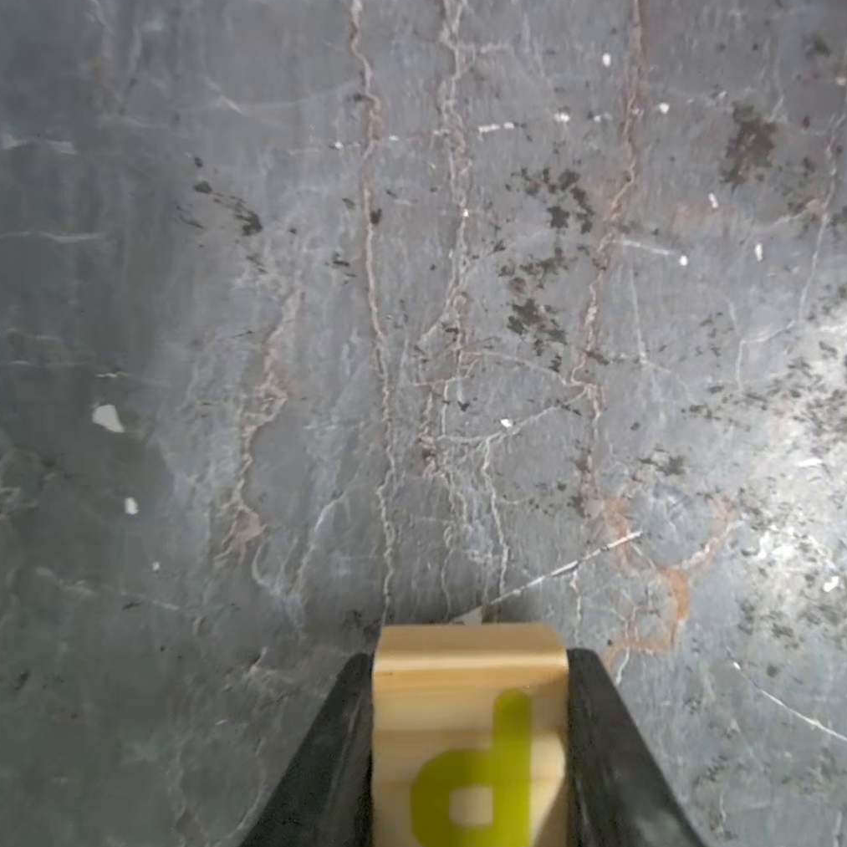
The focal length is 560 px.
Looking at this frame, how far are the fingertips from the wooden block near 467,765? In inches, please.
approx. 0.6 inches
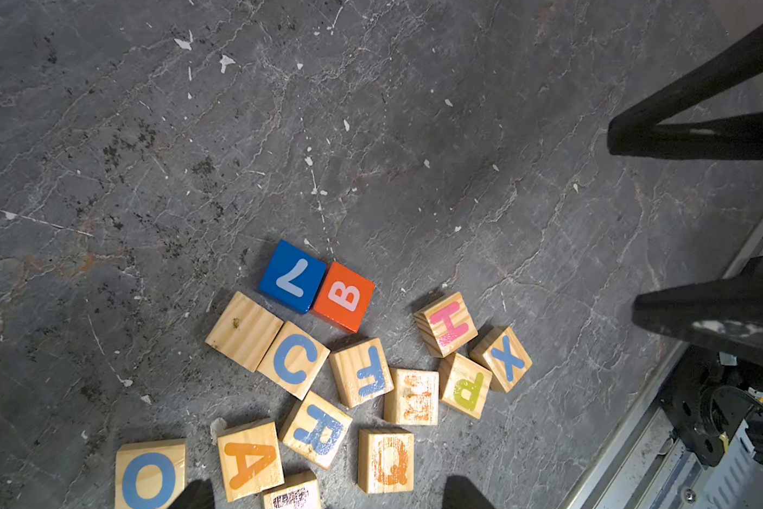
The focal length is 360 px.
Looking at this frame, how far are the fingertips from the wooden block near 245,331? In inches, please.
approx. 4.3 inches
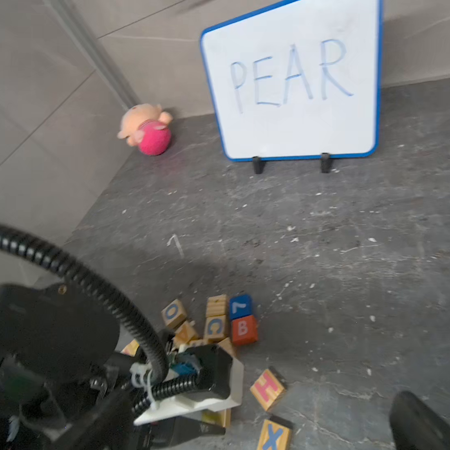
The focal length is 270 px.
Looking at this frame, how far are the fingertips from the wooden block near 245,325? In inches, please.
approx. 10.9 inches
